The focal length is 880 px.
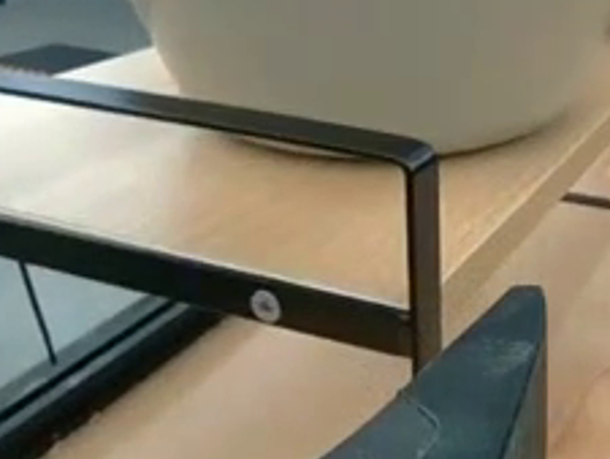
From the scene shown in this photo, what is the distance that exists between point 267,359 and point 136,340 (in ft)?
0.20

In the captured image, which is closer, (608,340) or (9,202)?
(9,202)

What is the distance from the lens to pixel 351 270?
0.20 metres

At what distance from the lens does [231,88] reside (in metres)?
0.24

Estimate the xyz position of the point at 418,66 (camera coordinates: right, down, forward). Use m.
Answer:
(0.028, -0.041, 0.218)

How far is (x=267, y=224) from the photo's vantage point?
22.0 centimetres

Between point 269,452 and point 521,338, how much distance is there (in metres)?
0.31

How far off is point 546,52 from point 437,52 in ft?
0.12

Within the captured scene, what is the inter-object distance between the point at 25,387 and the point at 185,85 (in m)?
0.20

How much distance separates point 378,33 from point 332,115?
0.03 meters

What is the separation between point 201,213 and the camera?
0.23 m

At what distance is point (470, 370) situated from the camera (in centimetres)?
8.0

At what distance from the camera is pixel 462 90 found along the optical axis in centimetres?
22.6

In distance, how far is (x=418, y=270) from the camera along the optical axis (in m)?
0.17

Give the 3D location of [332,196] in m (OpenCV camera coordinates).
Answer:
(0.008, -0.008, 0.231)

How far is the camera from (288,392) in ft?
1.38

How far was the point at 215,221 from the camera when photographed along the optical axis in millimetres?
222

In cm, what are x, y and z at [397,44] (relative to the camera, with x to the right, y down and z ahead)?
(2.3, -4.5, 21.4)

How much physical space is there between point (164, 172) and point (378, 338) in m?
0.10
